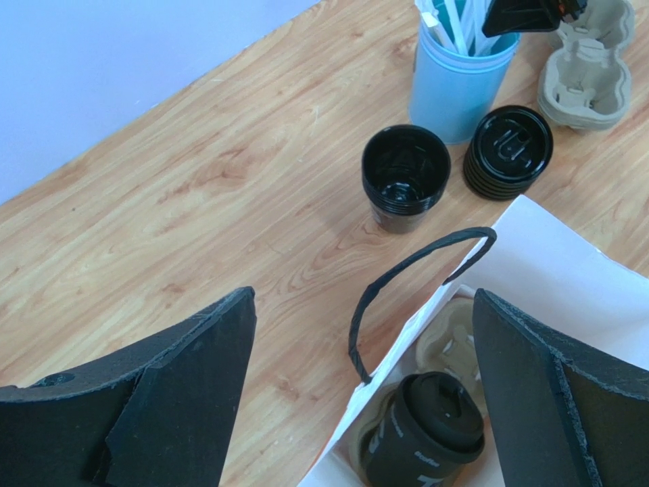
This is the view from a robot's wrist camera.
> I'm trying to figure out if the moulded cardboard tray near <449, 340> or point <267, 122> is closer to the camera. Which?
The moulded cardboard tray near <449, 340>
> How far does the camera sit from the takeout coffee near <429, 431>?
34.8cm
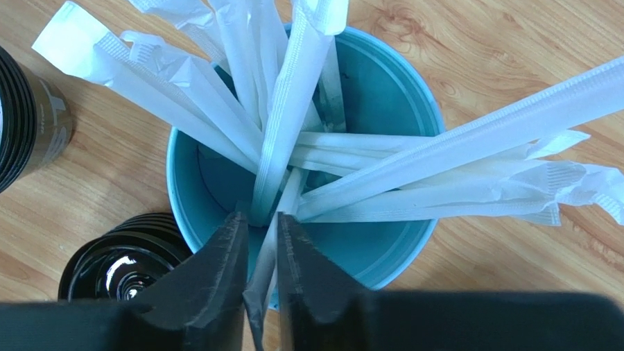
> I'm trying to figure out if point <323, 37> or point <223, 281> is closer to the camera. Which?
Point <223, 281>
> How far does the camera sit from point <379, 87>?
19.9cm
